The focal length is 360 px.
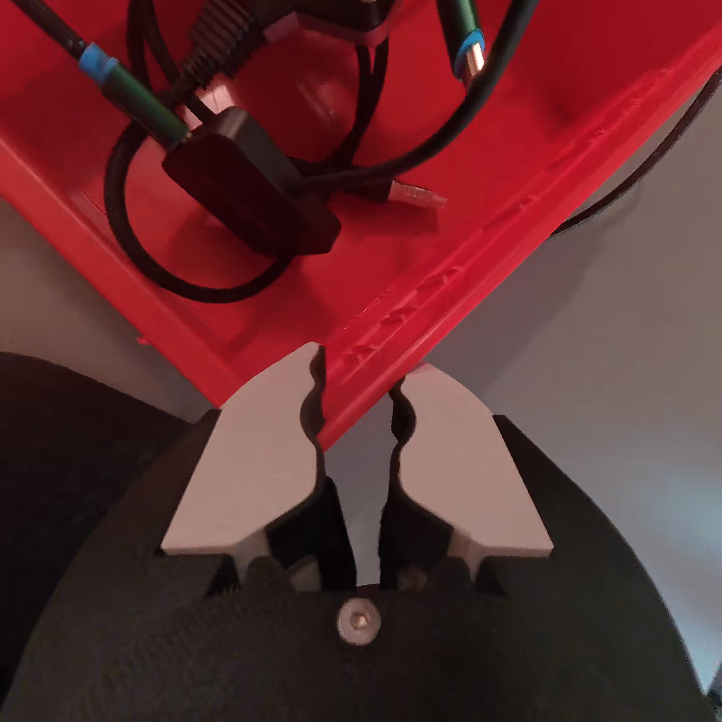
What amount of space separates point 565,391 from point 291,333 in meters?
0.19

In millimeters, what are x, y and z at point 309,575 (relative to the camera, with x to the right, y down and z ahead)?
(-28, 118, 192)

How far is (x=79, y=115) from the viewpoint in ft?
0.56

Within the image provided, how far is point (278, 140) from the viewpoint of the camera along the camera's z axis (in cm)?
19.4

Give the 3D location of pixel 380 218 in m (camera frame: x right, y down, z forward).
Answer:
(0.011, -0.080, 0.207)

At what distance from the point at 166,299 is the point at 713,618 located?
17.61 inches

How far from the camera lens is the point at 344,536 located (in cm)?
20.5

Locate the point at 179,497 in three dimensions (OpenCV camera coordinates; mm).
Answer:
(-36, 27, 70)

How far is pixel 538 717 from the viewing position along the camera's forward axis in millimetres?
40

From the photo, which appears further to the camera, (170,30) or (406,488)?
(170,30)

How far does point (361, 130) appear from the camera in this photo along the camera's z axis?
190 millimetres

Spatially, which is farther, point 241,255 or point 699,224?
point 699,224

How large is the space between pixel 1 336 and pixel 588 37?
0.34m

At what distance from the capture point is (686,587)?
0.27 m

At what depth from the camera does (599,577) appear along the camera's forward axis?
5.8cm

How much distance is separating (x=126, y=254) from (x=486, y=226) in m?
0.15

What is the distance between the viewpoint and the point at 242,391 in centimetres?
10.1

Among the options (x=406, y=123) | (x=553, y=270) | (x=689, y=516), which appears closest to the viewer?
(x=406, y=123)

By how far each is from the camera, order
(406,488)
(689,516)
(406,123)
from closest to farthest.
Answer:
1. (406,488)
2. (406,123)
3. (689,516)

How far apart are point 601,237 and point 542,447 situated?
0.15 meters

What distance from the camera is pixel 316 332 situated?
0.650 feet

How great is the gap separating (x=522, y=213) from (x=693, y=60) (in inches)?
4.23
